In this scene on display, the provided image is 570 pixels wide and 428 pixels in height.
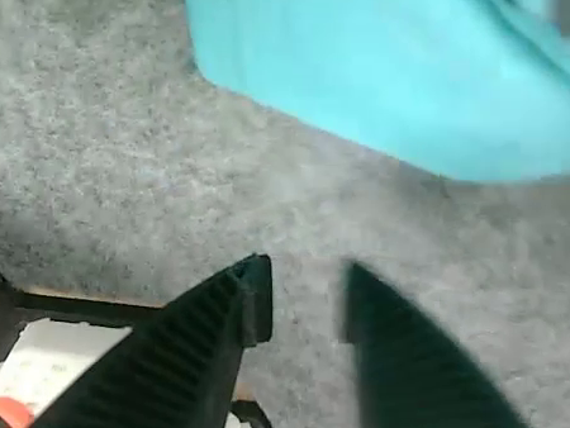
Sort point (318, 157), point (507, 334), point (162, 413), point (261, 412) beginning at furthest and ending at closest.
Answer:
1. point (261, 412)
2. point (507, 334)
3. point (318, 157)
4. point (162, 413)

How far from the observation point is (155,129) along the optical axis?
0.163m

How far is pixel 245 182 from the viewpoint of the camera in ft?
0.561

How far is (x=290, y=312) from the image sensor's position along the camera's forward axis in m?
0.201

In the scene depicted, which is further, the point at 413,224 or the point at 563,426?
the point at 563,426

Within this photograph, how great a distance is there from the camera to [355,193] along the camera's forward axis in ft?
0.560

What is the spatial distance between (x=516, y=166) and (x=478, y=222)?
2.2 centimetres

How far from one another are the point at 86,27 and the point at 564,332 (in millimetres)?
179

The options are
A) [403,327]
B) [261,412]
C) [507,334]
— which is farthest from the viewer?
[261,412]

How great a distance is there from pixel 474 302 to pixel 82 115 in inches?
5.36

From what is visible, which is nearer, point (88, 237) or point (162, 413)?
point (162, 413)

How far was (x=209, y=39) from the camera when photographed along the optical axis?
0.478 ft

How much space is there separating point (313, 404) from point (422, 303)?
66mm

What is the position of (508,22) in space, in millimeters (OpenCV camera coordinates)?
(54, -47, 136)

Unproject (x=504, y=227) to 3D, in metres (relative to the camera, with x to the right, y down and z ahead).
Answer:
(0.067, 0.004, 0.174)

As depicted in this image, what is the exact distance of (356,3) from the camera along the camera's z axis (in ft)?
0.449

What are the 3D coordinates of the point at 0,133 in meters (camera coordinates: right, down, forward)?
(-0.082, -0.023, 0.167)

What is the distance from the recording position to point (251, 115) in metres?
0.158

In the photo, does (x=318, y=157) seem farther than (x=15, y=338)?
No

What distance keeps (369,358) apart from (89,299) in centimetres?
13.5

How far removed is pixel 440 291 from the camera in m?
0.191

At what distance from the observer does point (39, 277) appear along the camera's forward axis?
200mm

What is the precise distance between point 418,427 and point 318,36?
96mm
